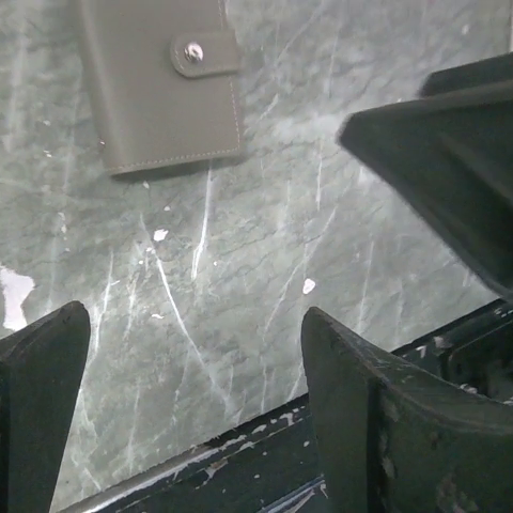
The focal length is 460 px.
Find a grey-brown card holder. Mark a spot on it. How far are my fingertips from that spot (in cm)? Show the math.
Where the fingertips would meet: pixel (193, 313), depth ~ 14.9 cm
Grey-brown card holder: pixel (158, 47), depth ~ 24.3 cm
Ahead = object depth - fingertip depth = 24.3 - 14.9 = 9.4 cm
Right of the fingertips ~ -2.2 cm
Down from the fingertips ~ -12.9 cm
Total distance = sqrt(ahead**2 + right**2 + down**2) = sqrt(9.4**2 + (-2.2)**2 + (-12.9)**2) = 16.1 cm
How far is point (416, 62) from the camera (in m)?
0.313
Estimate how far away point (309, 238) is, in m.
0.298
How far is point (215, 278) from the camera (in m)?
0.276
